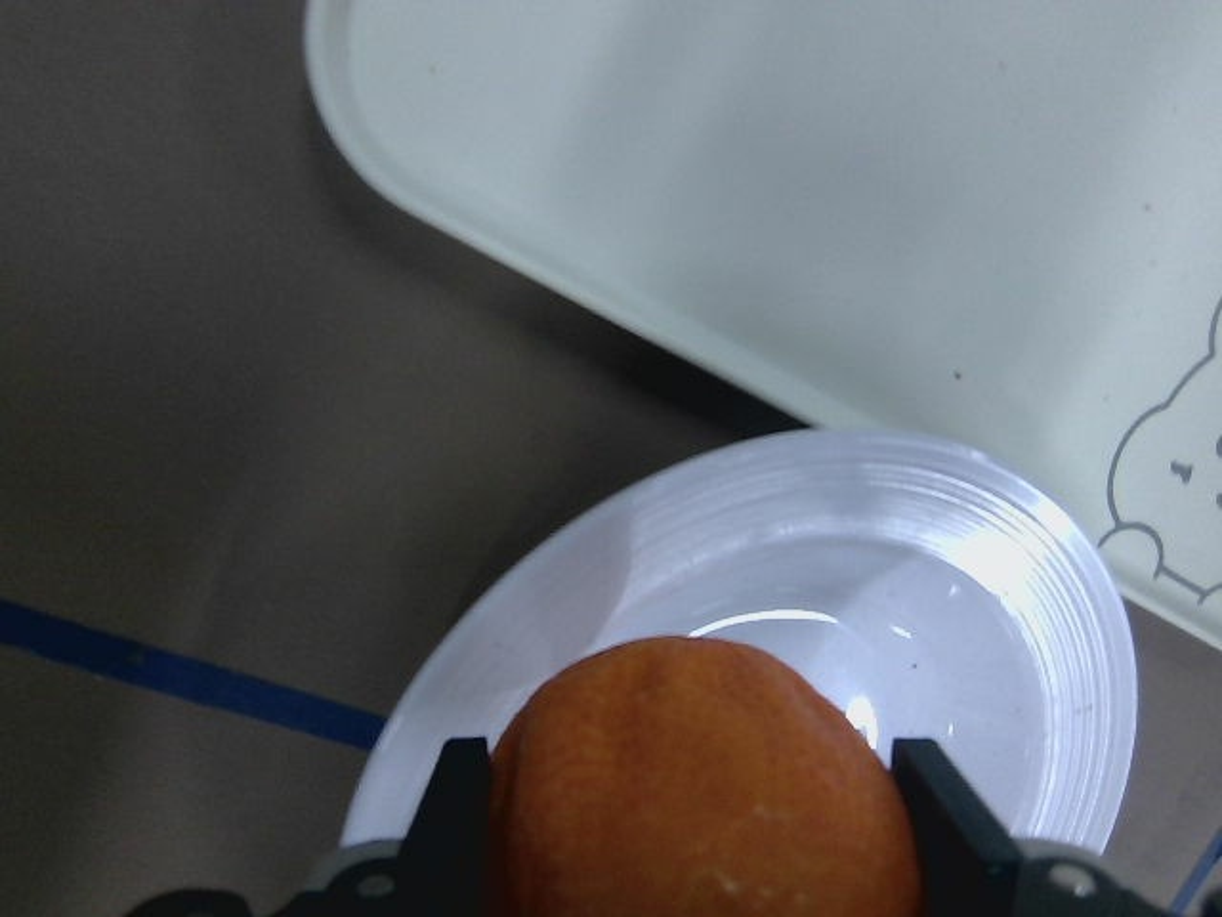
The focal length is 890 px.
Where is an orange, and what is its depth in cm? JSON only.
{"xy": [709, 784], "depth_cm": 12.0}
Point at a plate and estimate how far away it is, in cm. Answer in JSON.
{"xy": [957, 572], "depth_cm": 22.4}
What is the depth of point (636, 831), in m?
0.116
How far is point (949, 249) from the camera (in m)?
0.230
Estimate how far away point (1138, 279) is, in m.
0.252
